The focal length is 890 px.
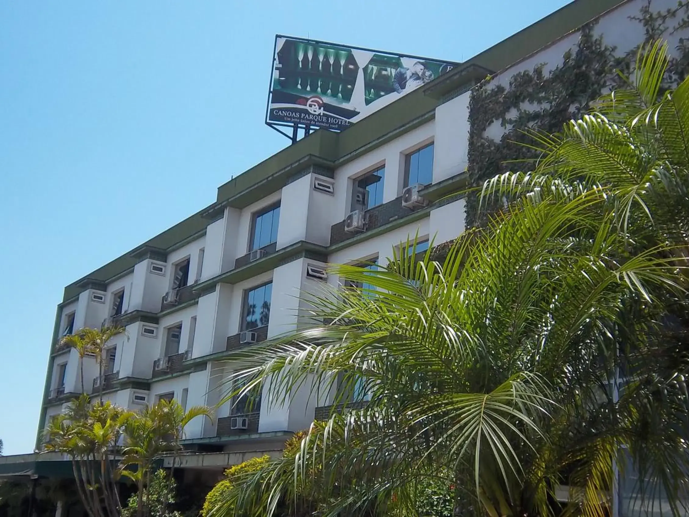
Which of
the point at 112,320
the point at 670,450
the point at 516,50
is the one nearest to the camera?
the point at 670,450

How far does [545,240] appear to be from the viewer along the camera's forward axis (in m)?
6.65

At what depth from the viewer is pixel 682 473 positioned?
22.1ft

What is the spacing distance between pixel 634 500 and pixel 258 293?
21.8 metres

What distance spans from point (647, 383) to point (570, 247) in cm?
125

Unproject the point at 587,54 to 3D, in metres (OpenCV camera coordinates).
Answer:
(3.66, -3.07, 13.41)

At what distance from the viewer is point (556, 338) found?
6.79m

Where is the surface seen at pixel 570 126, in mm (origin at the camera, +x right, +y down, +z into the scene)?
(1980, -1154, 7785)

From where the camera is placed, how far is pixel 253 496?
7.84 metres

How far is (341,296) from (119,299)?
33.7 metres

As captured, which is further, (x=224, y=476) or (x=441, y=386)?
(x=224, y=476)

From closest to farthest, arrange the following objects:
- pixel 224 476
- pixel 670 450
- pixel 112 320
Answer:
1. pixel 670 450
2. pixel 224 476
3. pixel 112 320

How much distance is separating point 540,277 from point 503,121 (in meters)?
8.18

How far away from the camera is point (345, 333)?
731 centimetres

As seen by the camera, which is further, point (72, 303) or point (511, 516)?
point (72, 303)

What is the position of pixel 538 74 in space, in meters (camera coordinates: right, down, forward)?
(3.11, -2.95, 14.26)

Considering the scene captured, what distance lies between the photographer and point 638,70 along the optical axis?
28.2 ft

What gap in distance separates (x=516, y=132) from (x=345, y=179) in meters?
11.9

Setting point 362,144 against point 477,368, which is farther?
point 362,144

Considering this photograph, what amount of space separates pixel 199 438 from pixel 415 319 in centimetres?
2224

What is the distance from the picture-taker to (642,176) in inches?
287

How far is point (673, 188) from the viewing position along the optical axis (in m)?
6.86

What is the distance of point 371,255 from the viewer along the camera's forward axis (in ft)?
77.8
